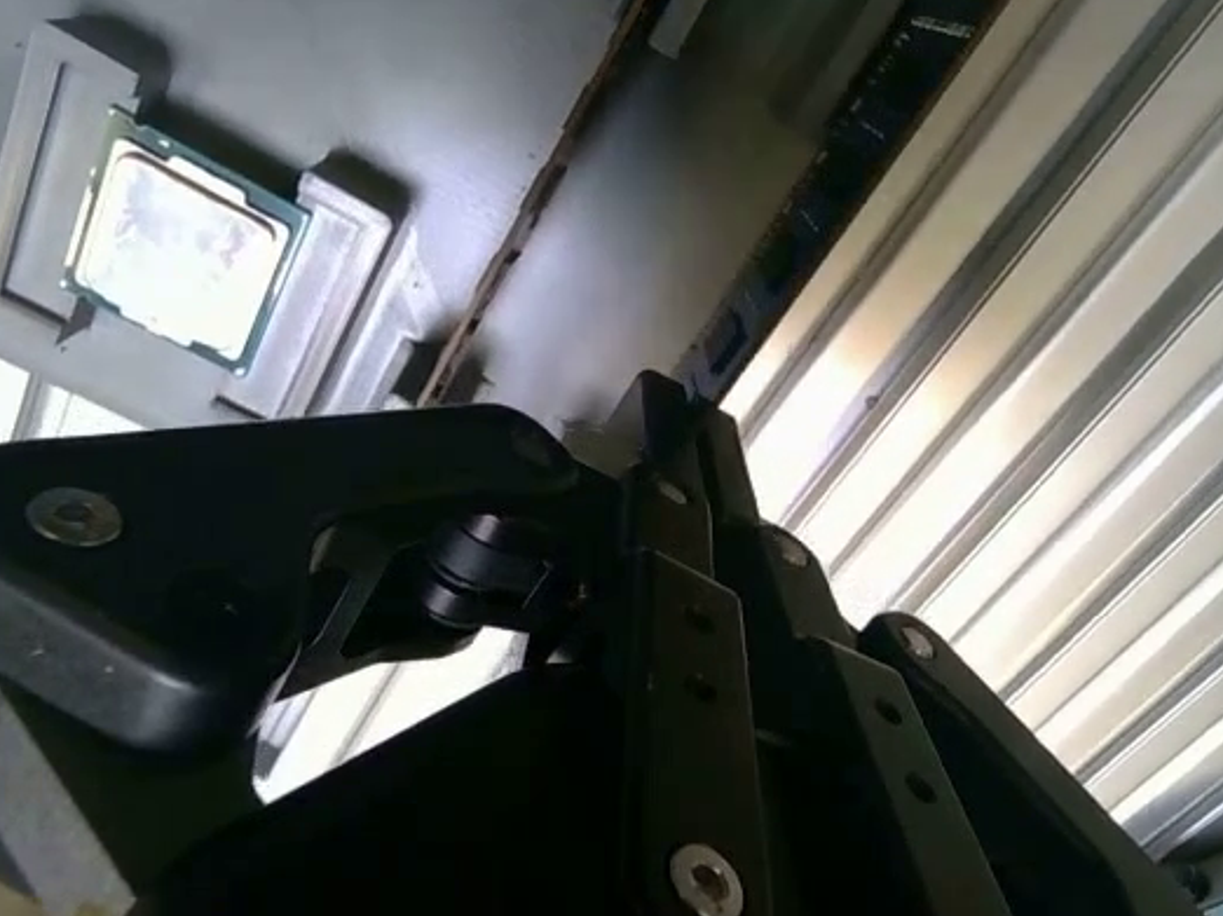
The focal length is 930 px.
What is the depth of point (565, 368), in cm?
19.0
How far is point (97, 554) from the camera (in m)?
0.07
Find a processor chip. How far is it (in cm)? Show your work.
Position in the image: (181, 249)
Edge pixels: (89, 201), (277, 286)
Apparent span = √((277 − 89)² + (286 − 201)²) = 206 px
Actual span ≈ 3.6 cm
Distance from the camera = focal length × actual span / apparent span = 930 × 3.6 / 206 = 16.3 cm
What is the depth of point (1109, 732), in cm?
24.9
